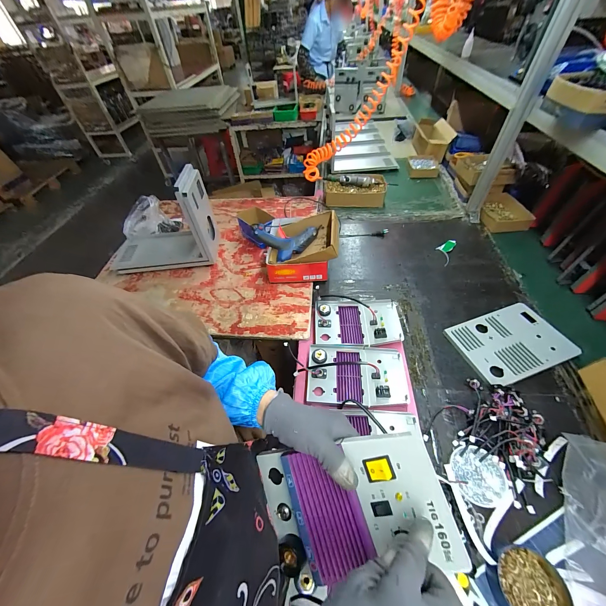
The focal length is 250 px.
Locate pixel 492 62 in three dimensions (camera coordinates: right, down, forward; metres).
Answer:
(0.940, -1.192, 1.261)

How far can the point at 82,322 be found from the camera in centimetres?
19.3

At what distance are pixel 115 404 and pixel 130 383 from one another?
1.8cm

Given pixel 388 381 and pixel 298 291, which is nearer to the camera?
pixel 388 381

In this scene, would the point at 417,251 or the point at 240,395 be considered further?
the point at 417,251

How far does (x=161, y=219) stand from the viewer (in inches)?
43.57

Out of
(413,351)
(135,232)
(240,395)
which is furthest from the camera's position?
(135,232)

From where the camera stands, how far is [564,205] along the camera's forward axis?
878mm

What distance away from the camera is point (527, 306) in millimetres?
747

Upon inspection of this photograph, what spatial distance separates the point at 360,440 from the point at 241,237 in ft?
3.14

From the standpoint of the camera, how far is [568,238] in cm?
83.2

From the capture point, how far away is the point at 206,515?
21.6cm

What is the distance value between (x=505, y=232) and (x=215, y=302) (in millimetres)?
1157

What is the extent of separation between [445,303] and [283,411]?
2.194ft

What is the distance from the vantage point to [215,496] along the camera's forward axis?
0.739ft

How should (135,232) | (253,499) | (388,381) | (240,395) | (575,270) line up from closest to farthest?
(253,499)
(240,395)
(388,381)
(575,270)
(135,232)

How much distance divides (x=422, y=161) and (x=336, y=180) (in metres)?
0.58

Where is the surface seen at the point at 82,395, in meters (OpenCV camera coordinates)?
(-0.147, 0.062, 0.169)

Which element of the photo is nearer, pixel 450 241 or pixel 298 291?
pixel 298 291

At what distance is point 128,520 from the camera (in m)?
0.16

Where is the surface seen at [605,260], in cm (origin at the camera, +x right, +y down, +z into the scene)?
(82.7, -11.6, 69.5)

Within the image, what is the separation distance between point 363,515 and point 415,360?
45.3 centimetres

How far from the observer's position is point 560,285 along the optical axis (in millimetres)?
842
